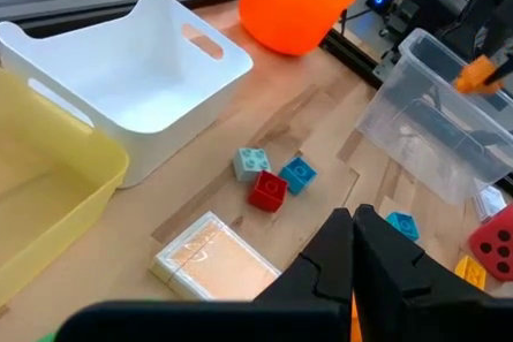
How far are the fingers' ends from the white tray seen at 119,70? 0.386m.
